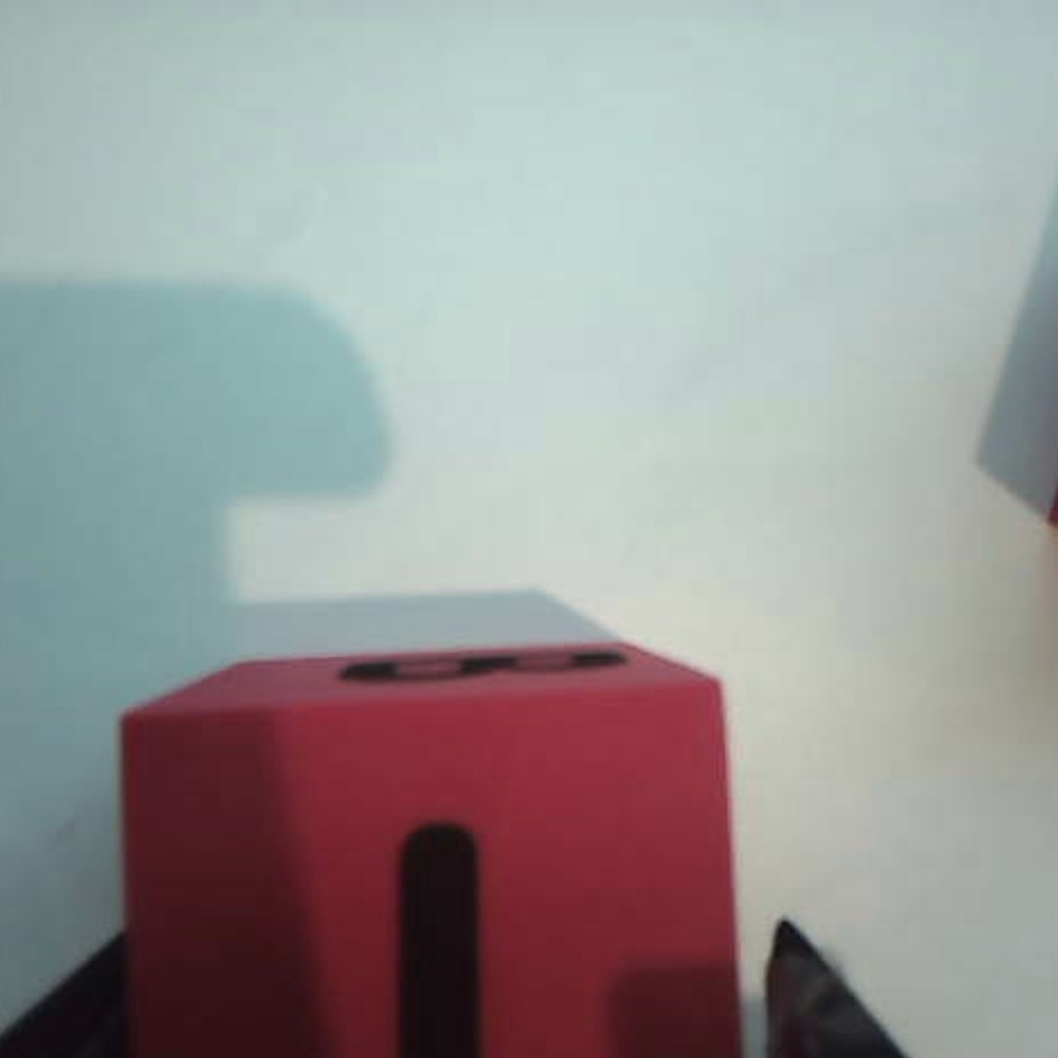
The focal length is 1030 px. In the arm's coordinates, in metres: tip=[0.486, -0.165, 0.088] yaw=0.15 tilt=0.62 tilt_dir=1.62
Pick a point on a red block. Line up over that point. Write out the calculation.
Red block: pixel (429, 884)
Spot straight below the gripper: (464, 958)
Error right in the image ≈ -0.003 m
Error up in the image ≈ 0.009 m
Image right, in the arm's axes = (cos(yaw), sin(yaw)) = (cos(0.15), sin(0.15)) = (0.989, 0.149)
Image up, in the arm's axes = (-sin(yaw), cos(yaw)) = (-0.149, 0.989)
Move = error right × image right + error up × image up = -0.003 × (0.989, 0.149) + 0.009 × (-0.149, 0.989) = (-0.004, 0.008) m
New position = tip + move = (0.486, -0.165) + (-0.004, 0.008) = (0.482, -0.157) m
Length of the move = √((-0.004)² + 0.008²) = 0.009 m
Lined up already (within 0.02 m)? 0.009 < 0.02, so yes
